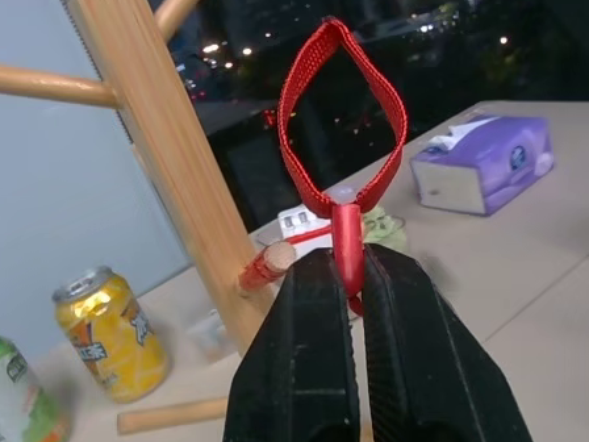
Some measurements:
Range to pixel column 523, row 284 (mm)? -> around 427 millimetres
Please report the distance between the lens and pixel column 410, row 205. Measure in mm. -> around 650 millimetres
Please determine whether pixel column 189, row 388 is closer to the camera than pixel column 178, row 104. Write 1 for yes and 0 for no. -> 0
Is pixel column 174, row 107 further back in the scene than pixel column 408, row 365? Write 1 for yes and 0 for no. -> 1
